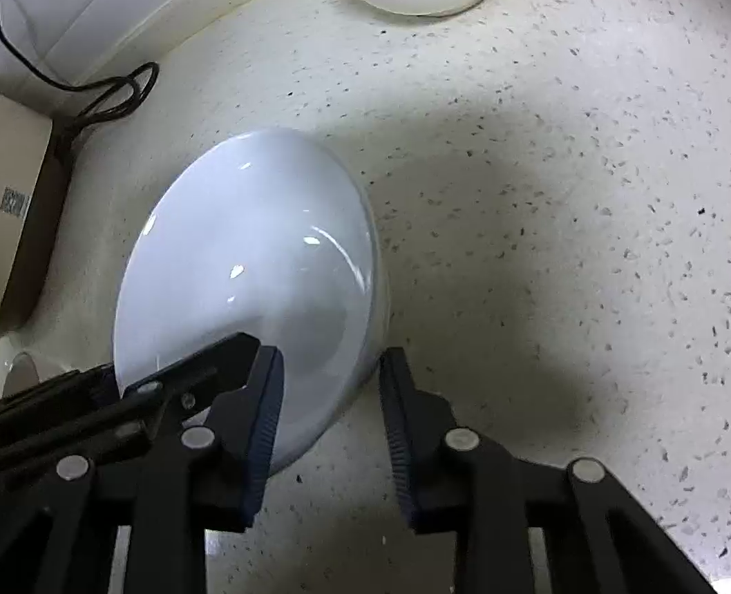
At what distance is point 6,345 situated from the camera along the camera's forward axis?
1.231 feet

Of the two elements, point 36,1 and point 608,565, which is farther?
point 36,1

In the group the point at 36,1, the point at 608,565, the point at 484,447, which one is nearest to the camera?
the point at 608,565

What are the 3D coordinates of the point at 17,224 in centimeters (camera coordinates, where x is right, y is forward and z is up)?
(-32.7, 30.0, 6.2)

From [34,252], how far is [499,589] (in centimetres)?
45.1

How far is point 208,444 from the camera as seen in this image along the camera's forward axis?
0.075 m

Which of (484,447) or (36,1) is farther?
(36,1)

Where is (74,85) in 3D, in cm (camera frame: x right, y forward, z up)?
(-34.5, 37.5, 25.0)

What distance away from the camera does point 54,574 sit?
0.040 m

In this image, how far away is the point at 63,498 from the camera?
5.5cm

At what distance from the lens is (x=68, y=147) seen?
14.94 inches

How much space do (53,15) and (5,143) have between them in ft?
0.465

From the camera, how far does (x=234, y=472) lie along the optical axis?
7.4cm

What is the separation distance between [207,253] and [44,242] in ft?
0.998

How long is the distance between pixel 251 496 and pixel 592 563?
0.203 ft

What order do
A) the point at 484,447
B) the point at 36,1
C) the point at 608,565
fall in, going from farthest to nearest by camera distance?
the point at 36,1 > the point at 484,447 > the point at 608,565

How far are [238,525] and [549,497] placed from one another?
0.189 ft

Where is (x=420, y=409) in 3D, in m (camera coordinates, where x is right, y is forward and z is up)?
(0.012, 0.093, -0.025)

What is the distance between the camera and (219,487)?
0.233ft

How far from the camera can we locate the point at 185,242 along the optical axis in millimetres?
173

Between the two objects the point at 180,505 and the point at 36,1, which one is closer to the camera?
the point at 180,505

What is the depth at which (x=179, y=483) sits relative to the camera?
65mm

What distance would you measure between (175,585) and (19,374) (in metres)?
0.262
